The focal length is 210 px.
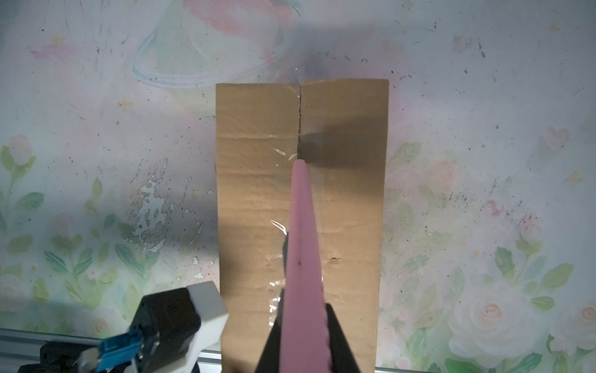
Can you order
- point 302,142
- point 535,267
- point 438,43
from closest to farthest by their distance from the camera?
1. point 302,142
2. point 438,43
3. point 535,267

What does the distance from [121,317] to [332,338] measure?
458 millimetres

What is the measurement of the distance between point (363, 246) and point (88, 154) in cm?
44.3

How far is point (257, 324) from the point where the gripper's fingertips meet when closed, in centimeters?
9.8

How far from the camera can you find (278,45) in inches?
12.50

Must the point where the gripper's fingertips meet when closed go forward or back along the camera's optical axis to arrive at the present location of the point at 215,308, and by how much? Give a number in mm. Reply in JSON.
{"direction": "forward", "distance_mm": 45}

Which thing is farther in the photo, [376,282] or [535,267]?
[535,267]

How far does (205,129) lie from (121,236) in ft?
0.721

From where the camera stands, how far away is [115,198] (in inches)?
13.53

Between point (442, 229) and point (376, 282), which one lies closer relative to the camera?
point (376, 282)

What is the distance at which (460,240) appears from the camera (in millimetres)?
332

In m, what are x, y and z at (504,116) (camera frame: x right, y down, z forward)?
(0.302, -0.112, 0.316)

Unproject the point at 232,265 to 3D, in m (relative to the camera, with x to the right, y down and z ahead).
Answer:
(-0.057, 0.053, 0.170)

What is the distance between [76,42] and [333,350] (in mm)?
520

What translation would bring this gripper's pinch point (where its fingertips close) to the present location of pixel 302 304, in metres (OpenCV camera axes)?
(0.001, -0.020, -0.031)

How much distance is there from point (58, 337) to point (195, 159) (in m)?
0.387

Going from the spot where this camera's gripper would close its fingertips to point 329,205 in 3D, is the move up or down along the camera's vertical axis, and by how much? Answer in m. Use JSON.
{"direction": "up", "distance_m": 0.043}

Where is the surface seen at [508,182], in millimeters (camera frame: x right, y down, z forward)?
(317, -20, 323)

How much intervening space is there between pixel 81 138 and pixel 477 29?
62.9cm

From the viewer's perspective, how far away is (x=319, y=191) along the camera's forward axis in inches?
6.24

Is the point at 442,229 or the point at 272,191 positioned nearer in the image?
the point at 272,191

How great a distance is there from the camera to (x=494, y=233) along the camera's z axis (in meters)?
0.330

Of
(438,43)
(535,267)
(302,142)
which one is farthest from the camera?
(535,267)

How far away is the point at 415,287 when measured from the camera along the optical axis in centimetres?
34.0

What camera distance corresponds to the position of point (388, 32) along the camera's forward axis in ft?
1.021

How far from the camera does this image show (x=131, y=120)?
333mm

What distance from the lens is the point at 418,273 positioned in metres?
0.338
